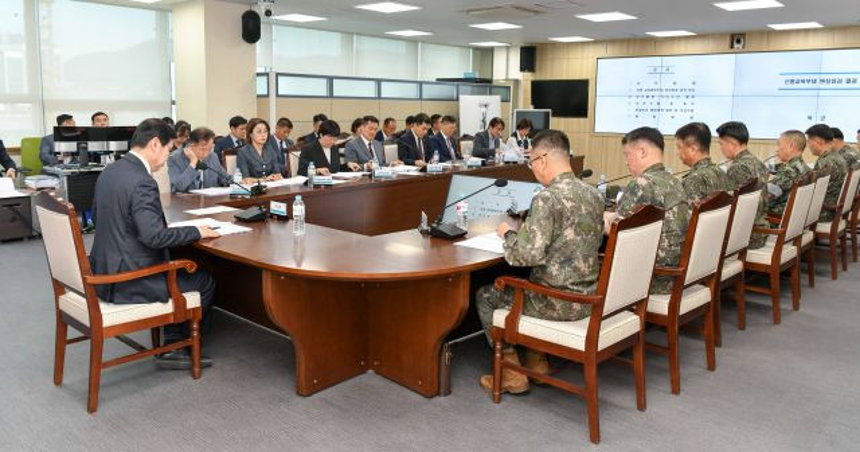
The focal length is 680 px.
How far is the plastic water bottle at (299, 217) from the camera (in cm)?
338.4
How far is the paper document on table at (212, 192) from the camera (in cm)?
463.7
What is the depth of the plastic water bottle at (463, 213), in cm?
350.0
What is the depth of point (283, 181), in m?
5.289
